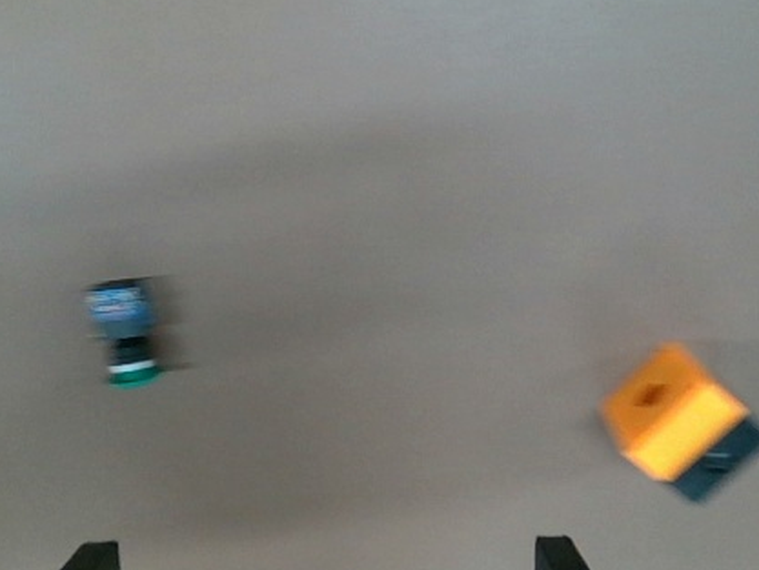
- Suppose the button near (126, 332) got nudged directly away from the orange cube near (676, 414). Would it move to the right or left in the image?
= left
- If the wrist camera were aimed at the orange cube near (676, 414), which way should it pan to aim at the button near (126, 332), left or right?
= left
